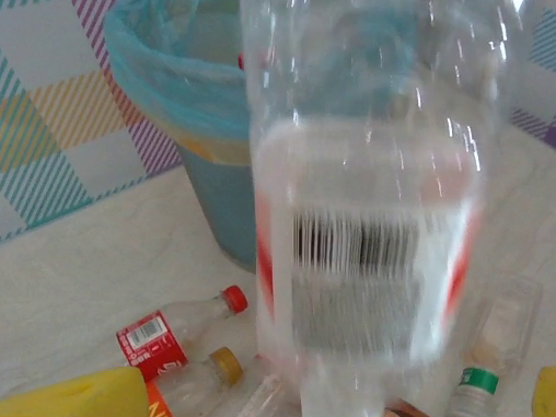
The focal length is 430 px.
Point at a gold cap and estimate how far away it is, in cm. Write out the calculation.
Location: (224, 358)
Endpoints: (218, 350), (238, 380)
Apparent size = √((238 − 218)² + (380 − 350)²) = 36 px
Real size ≈ 3.5 cm
Depth = focal length × real size ÷ apparent size = 430 × 3.5 ÷ 36 = 41.8 cm
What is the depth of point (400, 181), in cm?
9.2
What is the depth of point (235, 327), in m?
0.485
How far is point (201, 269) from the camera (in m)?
0.538
